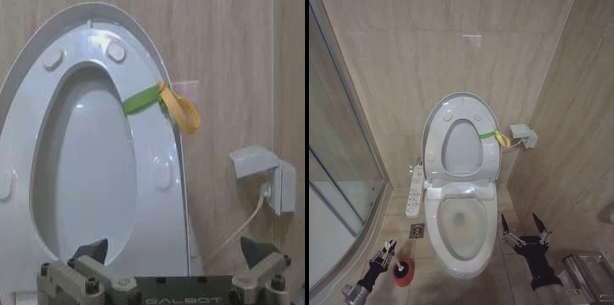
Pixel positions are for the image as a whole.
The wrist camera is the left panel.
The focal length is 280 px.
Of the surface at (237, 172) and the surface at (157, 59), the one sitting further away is the surface at (237, 172).
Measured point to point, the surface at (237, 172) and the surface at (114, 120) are thirteen inches apart.
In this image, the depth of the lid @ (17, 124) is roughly twenty-two inches.
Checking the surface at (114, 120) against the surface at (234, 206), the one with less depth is the surface at (114, 120).
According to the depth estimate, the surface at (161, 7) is thirty-three inches from the camera.
